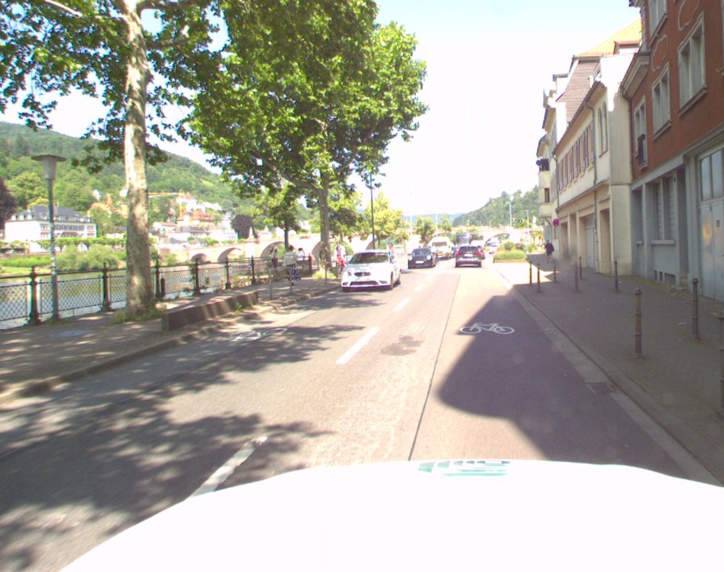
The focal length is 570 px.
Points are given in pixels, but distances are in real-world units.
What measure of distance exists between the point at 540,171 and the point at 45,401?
47.3 m

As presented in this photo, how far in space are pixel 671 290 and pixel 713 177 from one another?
3.31m

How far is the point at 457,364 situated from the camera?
7.20 m

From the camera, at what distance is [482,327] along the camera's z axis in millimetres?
10327

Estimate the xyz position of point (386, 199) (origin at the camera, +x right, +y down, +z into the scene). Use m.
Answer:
(3.24, -9.64, 63.58)

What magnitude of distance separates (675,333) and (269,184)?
28210mm

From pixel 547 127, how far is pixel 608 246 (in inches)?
991

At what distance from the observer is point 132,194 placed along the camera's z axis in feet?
44.3

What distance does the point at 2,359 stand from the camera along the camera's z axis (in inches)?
375

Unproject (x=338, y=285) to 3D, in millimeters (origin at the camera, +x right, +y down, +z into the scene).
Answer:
(-736, -51, 22487)

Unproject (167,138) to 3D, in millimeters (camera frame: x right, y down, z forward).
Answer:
(-5367, -4221, 17168)

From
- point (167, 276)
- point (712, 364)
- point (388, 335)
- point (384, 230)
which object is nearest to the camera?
point (712, 364)

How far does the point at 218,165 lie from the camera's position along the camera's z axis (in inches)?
1247

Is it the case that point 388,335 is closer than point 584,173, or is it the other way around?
point 388,335

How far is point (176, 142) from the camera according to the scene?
17.1 meters

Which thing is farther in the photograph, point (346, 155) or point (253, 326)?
point (346, 155)

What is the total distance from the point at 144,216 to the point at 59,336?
125 inches

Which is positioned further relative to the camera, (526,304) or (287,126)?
(287,126)

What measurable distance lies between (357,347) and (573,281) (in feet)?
40.8

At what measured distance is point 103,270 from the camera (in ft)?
53.7

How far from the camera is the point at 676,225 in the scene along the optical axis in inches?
570

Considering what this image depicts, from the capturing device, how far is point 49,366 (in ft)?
28.3

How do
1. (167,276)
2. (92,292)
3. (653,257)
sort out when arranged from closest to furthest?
1. (92,292)
2. (653,257)
3. (167,276)
